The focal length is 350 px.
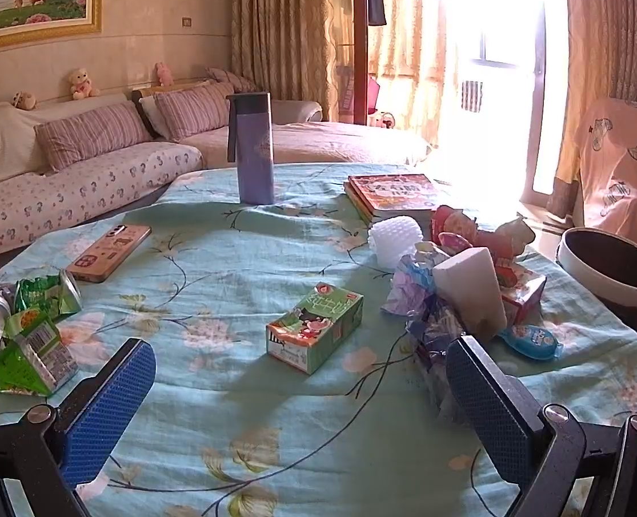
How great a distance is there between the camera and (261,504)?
0.574 ft

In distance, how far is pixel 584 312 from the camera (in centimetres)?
31.8

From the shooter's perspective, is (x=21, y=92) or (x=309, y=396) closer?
(x=309, y=396)

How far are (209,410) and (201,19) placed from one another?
3107mm

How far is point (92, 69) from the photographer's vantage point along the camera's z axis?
5.753ft

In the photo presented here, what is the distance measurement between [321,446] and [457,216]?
1.101 feet

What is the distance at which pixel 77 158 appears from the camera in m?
1.546

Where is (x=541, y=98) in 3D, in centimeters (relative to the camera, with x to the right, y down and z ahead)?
(150.1, -102.4, 181.1)

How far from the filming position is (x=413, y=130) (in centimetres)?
363.6

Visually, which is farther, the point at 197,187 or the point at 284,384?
the point at 197,187

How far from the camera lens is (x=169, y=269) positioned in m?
0.418

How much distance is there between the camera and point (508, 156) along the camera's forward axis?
9.688 feet

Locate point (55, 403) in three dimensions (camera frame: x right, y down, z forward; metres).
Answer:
(-0.215, 0.126, 0.214)

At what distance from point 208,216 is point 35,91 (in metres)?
2.043

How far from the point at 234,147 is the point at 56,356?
407 mm

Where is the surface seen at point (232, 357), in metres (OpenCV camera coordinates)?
(-0.073, 0.086, 0.290)

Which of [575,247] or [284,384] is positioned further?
[575,247]

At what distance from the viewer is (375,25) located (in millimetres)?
2968

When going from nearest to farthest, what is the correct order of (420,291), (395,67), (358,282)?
(420,291)
(358,282)
(395,67)

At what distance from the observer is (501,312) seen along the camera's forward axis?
0.285 meters

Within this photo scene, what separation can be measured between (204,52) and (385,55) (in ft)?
6.640

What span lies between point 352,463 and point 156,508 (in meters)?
0.129

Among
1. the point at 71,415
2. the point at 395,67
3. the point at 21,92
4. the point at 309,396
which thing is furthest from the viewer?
the point at 395,67
